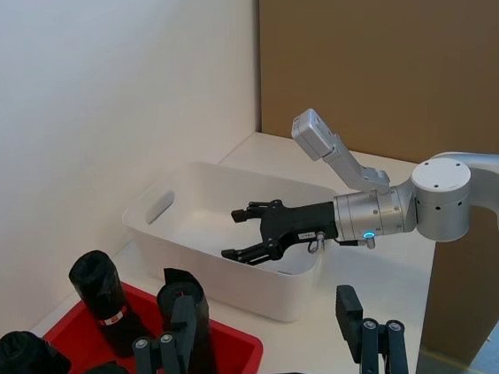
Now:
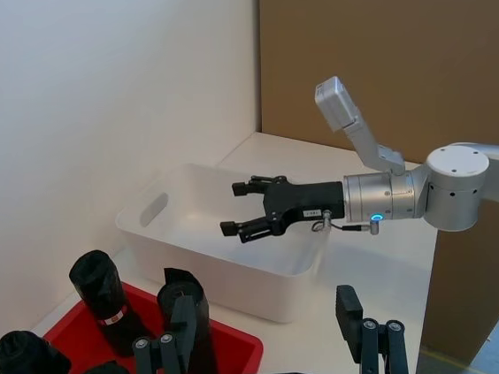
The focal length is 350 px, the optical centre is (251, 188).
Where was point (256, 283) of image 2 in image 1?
[256, 283]
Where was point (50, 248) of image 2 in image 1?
[50, 248]
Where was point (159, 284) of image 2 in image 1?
[161, 283]
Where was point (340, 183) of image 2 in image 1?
moved
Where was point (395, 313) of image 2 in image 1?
[396, 313]
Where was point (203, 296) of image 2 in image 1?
[202, 297]
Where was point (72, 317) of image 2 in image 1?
[71, 318]
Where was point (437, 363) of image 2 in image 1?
[437, 364]
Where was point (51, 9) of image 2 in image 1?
[51, 8]
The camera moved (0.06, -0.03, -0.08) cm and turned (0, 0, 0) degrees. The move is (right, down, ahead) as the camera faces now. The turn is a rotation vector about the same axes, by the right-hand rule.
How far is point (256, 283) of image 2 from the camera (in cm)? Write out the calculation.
In image 1: (256, 283)
Lens distortion: small
Corrected for the turn = (256, 283) rotated by (0, 0, 0) degrees = (256, 283)
Shift in x = 256 - 256 = 0 px, too small to triangulate
Estimated depth ~ 44.7 cm
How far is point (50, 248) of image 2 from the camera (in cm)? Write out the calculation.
In image 1: (50, 248)
Lens distortion: small
Corrected for the turn = (50, 248) rotated by (0, 0, 0) degrees = (50, 248)
Shift in x = 50 - 50 = 0 px, too small to triangulate
Estimated depth ~ 49.8 cm
